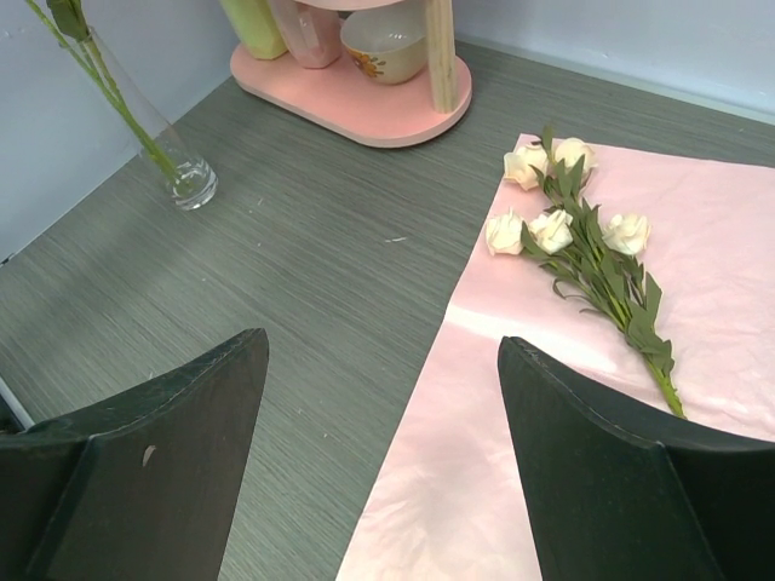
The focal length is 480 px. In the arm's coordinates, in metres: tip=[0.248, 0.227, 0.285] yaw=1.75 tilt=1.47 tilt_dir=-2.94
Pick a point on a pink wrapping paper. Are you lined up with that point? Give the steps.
Pink wrapping paper: pixel (445, 513)
Spot straight below the gripper: (452, 500)
Gap right in the picture ≈ -0.007 m
Gap up in the picture ≈ -0.009 m
Picture right, in the arm's axes = (cos(yaw), sin(yaw)) = (cos(1.75), sin(1.75)) = (-0.178, 0.984)
Picture up, in the arm's axes = (-sin(yaw), cos(yaw)) = (-0.984, -0.178)
Move = gap right × picture right + gap up × picture up = -0.007 × (-0.178, 0.984) + (-0.009) × (-0.984, -0.178) = (0.010, -0.005) m
Goal = tip + move = (0.248, 0.227) + (0.010, -0.005) = (0.258, 0.222) m
Length of the move = √(0.010² + (-0.005)²) = 0.011 m
Lined up (within 0.02 m)? 0.011 < 0.02, so yes
